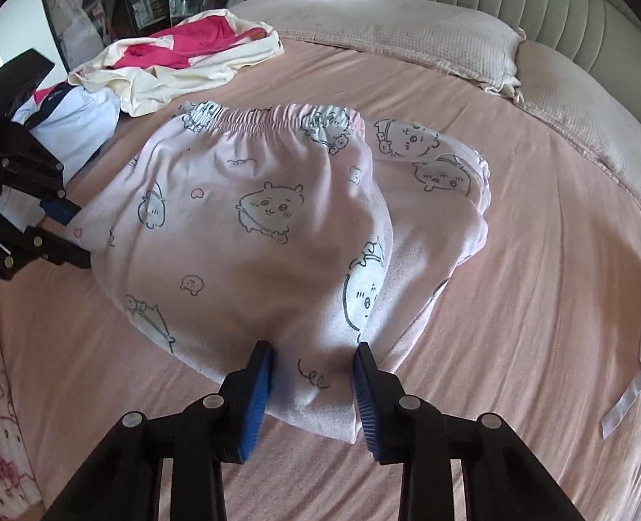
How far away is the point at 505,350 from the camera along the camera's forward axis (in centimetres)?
12.4

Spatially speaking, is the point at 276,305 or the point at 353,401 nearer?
the point at 353,401

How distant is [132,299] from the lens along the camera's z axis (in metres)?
0.125

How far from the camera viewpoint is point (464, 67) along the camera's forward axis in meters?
0.279

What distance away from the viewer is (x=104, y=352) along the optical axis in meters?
0.119

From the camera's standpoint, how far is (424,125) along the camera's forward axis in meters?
0.220

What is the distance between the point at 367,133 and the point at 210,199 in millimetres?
112

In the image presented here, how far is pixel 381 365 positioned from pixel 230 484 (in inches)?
3.64

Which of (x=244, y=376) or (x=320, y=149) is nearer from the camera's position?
(x=244, y=376)

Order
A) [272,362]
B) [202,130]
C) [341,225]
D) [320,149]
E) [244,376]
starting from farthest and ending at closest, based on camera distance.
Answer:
[202,130]
[320,149]
[341,225]
[272,362]
[244,376]

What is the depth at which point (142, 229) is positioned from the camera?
0.481ft

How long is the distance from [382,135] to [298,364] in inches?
5.93

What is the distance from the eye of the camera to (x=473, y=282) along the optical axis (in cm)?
14.5

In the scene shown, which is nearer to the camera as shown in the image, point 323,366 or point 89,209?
point 323,366

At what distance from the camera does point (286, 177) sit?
0.157 meters

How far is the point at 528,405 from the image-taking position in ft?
0.350

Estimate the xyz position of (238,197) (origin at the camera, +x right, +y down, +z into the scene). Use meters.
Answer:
(-0.048, -0.037, 0.155)

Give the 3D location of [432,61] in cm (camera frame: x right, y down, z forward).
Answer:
(15.8, -28.4, 29.6)

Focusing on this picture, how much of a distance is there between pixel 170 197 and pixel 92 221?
2.58 inches

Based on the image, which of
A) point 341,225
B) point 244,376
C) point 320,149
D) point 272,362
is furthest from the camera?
point 320,149

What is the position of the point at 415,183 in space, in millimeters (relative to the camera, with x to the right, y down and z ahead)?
(56, -46, 154)

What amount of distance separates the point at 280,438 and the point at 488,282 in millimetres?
142

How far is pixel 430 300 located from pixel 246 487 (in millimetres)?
126
